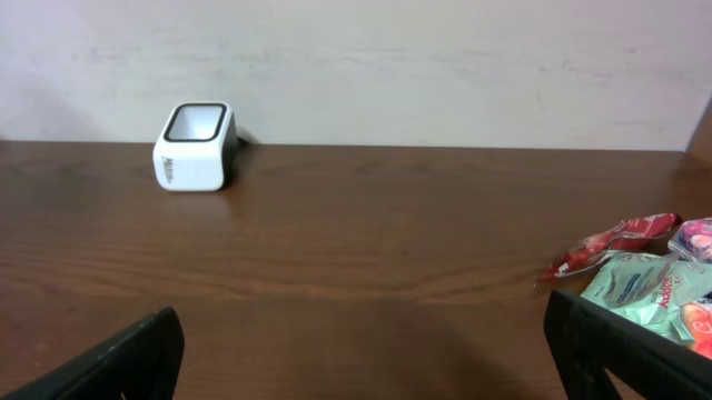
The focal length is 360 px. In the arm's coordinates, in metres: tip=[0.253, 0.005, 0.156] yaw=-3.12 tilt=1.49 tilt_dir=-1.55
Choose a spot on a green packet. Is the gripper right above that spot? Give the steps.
Green packet: at (643, 285)
Where the gripper would land: below the image
Gap right in the image: about 0.237 m
Gap up in the image: about 0.158 m
Image right, in the arm's axes = (cos(yaw), sin(yaw)) = (cos(-3.12), sin(-3.12)) = (-1.000, -0.022)
Image up, in the arm's axes = (-sin(yaw), cos(yaw)) = (0.022, -1.000)
Move = gap right * image right + gap up * image up = 0.237 * (-1.000, -0.022) + 0.158 * (0.022, -1.000) = (-0.234, -0.163) m
Goal = tip + move = (0.253, 0.005) + (-0.234, -0.163) = (0.019, -0.158) m
Distance to move = sqrt((-0.234)^2 + (-0.163)^2) = 0.285 m
Lined up (within 0.02 m)? 0.285 >= 0.02, so no
